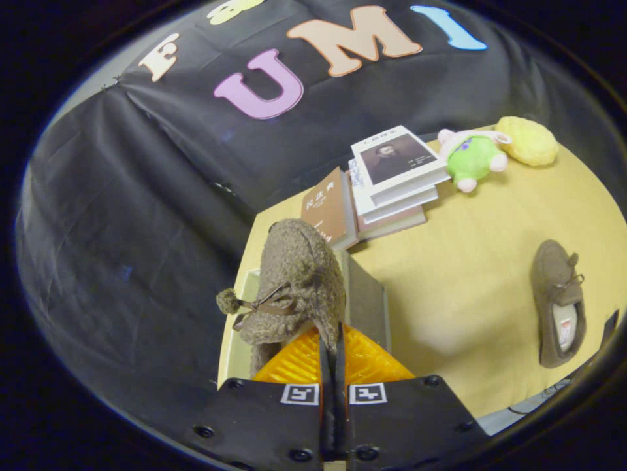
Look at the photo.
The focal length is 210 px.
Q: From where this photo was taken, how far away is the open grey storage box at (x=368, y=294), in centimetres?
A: Estimated at 28.7 cm.
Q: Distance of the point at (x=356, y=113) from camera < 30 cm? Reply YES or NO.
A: NO
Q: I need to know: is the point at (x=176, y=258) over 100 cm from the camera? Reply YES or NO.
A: NO
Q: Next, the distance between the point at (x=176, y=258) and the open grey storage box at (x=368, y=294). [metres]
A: About 0.757 m.
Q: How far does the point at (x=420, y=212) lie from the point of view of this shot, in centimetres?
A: The point at (x=420, y=212) sits about 39.7 cm away.
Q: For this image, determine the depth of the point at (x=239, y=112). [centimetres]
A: About 70.6 cm.
